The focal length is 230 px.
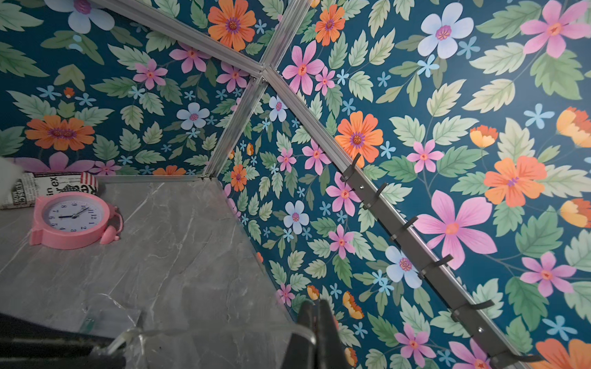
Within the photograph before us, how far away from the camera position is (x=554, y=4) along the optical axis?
0.305m

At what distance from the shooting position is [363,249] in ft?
1.725

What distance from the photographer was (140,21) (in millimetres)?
445

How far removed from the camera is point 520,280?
0.346 meters

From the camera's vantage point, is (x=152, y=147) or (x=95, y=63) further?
(x=152, y=147)

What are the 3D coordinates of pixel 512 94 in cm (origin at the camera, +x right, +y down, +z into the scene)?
(33.9, -13.2, 33.9)

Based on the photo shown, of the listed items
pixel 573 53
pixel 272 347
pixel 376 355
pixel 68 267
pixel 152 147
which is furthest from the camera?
pixel 152 147

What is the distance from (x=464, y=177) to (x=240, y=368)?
0.568 m

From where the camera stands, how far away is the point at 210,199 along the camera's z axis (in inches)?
30.85

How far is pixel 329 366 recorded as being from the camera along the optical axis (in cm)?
6.3

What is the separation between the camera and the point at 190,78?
2.000 ft

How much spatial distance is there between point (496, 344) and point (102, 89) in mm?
865

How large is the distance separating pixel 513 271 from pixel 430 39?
1.310ft

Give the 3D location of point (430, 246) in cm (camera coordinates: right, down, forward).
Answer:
(26.0, 11.0, 43.0)

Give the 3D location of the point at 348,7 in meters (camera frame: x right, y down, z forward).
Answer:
(0.123, -0.382, 0.520)

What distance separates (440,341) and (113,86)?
841 mm

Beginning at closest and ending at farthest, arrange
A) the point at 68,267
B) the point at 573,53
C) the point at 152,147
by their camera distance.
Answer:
the point at 573,53 < the point at 68,267 < the point at 152,147

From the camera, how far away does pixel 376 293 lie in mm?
509

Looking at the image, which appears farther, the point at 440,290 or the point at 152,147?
the point at 152,147

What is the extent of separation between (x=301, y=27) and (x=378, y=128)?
347 millimetres

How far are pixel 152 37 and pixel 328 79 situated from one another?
15.49 inches

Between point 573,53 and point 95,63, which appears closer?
point 573,53

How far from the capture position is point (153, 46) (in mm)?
515
